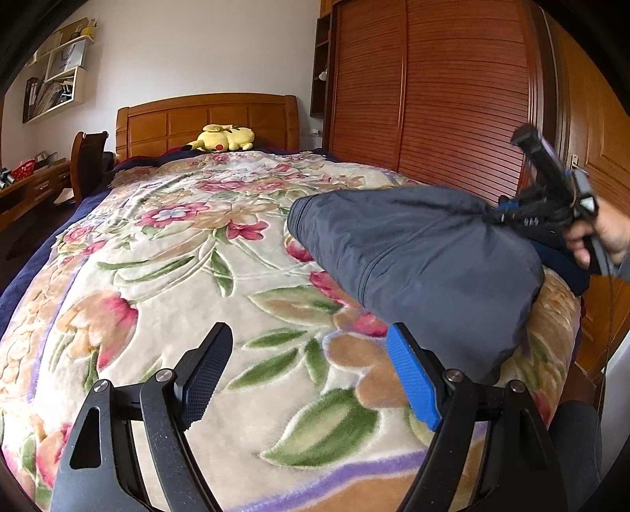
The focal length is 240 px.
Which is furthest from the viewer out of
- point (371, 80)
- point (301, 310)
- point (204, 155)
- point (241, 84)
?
point (241, 84)

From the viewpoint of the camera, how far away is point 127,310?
249 millimetres

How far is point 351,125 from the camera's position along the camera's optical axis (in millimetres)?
1341

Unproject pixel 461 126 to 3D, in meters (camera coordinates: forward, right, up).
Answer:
(0.737, 0.618, 0.569)

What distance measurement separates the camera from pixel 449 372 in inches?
2.82

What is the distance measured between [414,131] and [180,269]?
3.722ft

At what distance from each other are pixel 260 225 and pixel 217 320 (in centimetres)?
28.5

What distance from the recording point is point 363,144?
1291mm

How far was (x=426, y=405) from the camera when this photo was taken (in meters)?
0.065

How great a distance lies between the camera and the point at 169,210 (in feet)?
1.904

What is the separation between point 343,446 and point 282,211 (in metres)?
0.517

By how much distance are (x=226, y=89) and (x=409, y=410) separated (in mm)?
2021

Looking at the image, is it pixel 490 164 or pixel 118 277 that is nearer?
pixel 118 277

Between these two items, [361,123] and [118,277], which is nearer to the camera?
[118,277]

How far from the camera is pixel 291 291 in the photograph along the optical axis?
321 mm

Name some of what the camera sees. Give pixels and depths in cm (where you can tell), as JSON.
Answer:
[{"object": "desk", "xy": [28, 185]}, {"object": "dark grey garment", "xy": [417, 260]}, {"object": "chair", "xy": [89, 158]}, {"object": "tall wooden wardrobe", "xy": [433, 95], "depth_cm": 79.0}, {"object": "flowered blanket", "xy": [165, 276], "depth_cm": 32.3}, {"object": "wooden headboard", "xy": [205, 118], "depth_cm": 138.0}]

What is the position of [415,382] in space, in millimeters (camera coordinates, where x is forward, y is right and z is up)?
(79, 40, -45)

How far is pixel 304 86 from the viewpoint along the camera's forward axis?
1641 mm
